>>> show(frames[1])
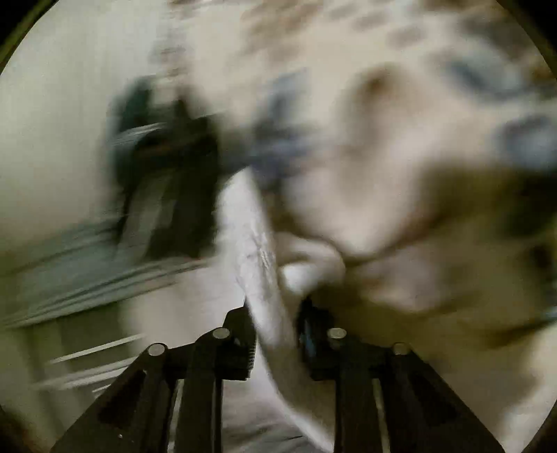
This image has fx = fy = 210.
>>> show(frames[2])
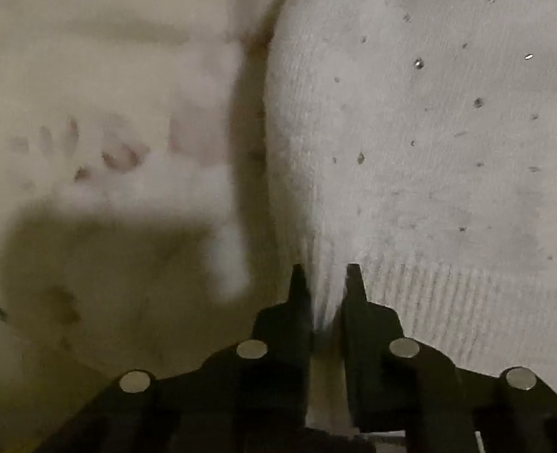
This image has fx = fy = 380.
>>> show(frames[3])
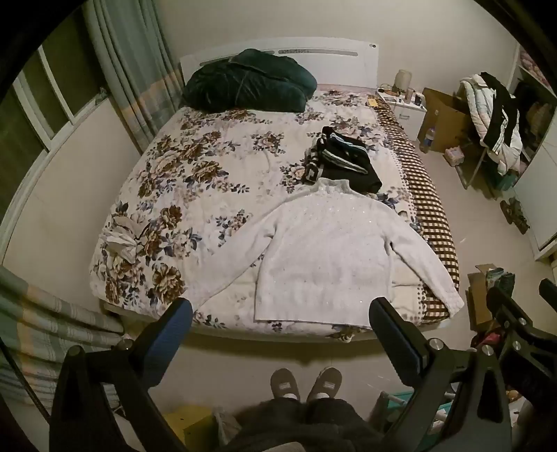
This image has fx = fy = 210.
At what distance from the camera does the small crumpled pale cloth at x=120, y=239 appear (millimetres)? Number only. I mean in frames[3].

682

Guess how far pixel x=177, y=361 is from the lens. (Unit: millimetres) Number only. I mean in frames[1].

64

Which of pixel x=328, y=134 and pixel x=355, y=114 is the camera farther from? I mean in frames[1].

pixel x=328, y=134

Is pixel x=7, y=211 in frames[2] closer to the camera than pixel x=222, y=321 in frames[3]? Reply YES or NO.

YES.

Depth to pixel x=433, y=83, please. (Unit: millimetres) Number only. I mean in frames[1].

62

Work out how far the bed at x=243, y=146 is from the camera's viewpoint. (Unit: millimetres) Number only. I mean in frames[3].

998

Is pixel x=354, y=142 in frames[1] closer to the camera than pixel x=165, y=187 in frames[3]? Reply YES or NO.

YES.

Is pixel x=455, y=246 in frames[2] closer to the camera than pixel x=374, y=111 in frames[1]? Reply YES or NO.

NO.

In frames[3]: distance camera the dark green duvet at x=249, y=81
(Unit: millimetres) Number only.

1093

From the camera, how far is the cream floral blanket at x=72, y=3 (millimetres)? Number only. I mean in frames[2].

110

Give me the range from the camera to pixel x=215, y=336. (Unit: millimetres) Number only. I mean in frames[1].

77

